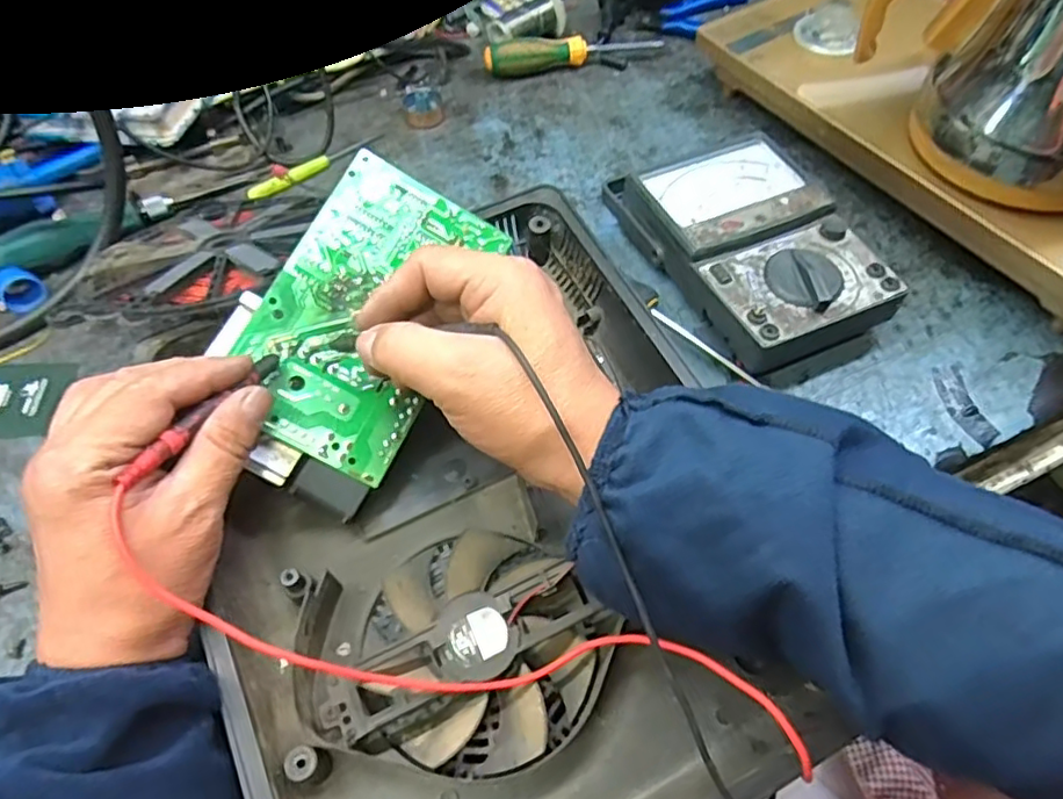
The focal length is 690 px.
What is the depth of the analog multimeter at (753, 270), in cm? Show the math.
Opposite edges: (603, 185), (905, 294)
True size ≈ 21.5 cm
Apparent size = √((905 - 603)² + (294 - 185)²) = 321 px
Distance = focal length · true size / apparent size = 690 · 21.5 / 321 = 46.2 cm
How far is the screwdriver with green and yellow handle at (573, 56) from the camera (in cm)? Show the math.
Opposite edges: (484, 69), (662, 40)
True size ≈ 16.0 cm
Apparent size = √((662 - 484)² + (69 - 40)²) = 180 px
Distance = focal length · true size / apparent size = 690 · 16.0 / 180 = 61.3 cm
